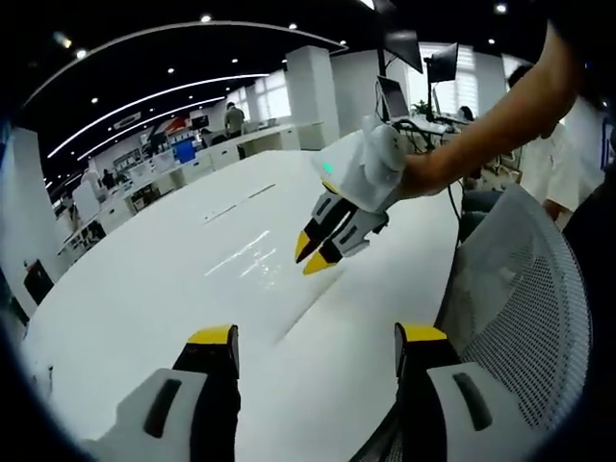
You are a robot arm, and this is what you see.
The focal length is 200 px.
Say which is more distant from the camera: the spot at pixel <242, 360> or the spot at pixel <179, 110>. Format: JSON
Answer: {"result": "spot at pixel <179, 110>"}
So is the spot at pixel <329, 210> further from the camera than 0.3 meters, would you say? Format: JSON
Answer: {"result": false}
Which is closer to where the photo was taken from, the spot at pixel <424, 83> or the spot at pixel <372, 168>? Format: JSON
Answer: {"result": "spot at pixel <372, 168>"}
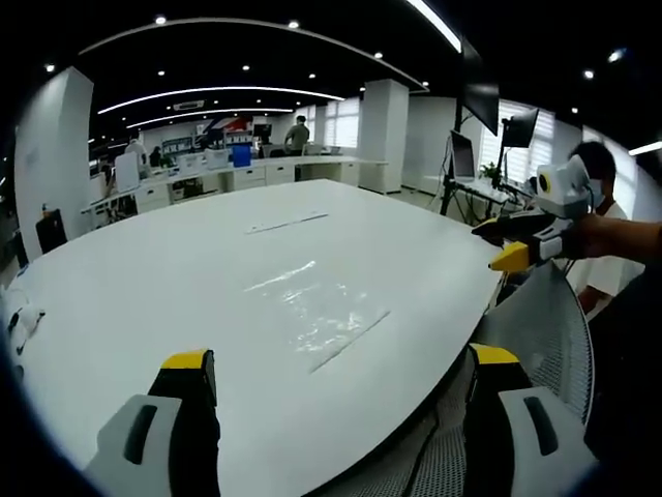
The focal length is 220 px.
Say which is more distant from the camera: the spot at pixel <342, 121> or the spot at pixel <233, 321>. Format: JSON
Answer: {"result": "spot at pixel <342, 121>"}
So is the spot at pixel <375, 222> further from the camera than 0.4 meters, would you say? Format: JSON
Answer: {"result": true}
Which is closer to where the photo was taken from, the spot at pixel <281, 232> or the spot at pixel <282, 120>? Format: JSON
Answer: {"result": "spot at pixel <281, 232>"}
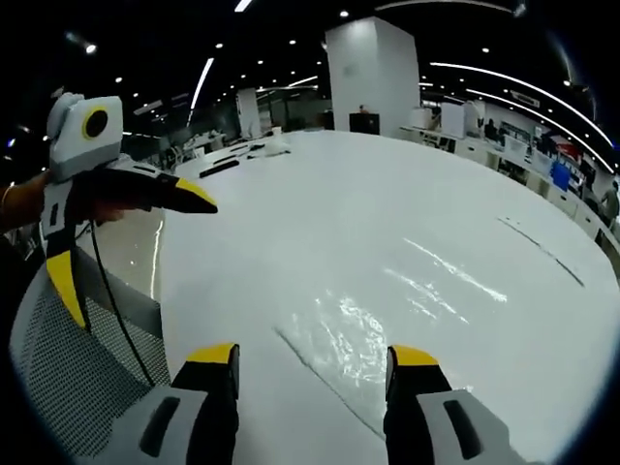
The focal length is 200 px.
Say which is more distant from the camera: the spot at pixel <368, 78> or the spot at pixel <425, 100>. Format: JSON
Answer: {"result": "spot at pixel <425, 100>"}
So is the spot at pixel <201, 305> further from the camera than 0.3 meters, would you say? Format: JSON
Answer: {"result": false}
Which is closer to where the photo was taken from, the spot at pixel <336, 84> or the spot at pixel <155, 140>? Format: JSON
Answer: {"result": "spot at pixel <336, 84>"}
